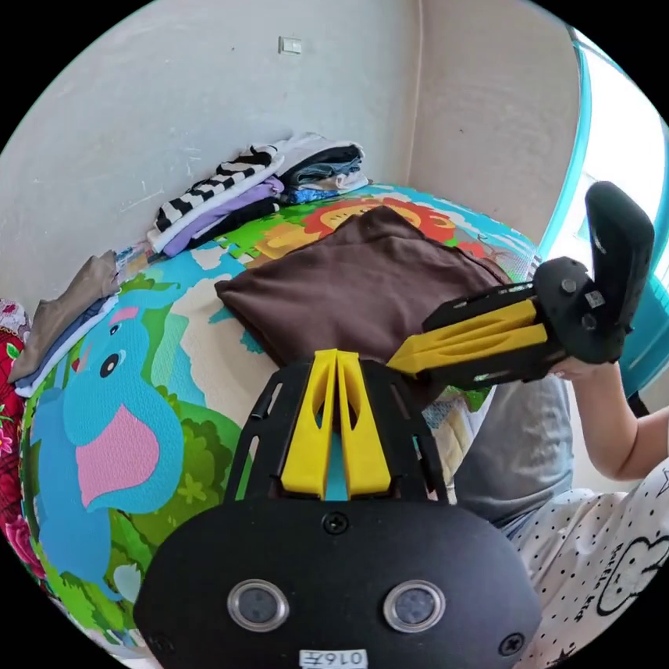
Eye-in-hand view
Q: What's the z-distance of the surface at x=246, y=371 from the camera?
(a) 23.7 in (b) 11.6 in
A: (b)
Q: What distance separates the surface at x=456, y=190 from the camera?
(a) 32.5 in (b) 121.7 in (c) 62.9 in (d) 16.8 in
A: (c)
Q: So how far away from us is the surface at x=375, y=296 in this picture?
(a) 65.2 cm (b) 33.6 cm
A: (b)
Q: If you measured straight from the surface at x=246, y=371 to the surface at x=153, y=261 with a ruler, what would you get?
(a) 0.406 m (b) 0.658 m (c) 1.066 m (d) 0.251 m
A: (b)
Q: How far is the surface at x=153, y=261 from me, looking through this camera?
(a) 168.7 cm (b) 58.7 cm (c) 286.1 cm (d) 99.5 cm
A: (b)
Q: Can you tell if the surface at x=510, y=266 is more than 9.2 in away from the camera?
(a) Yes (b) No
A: (a)
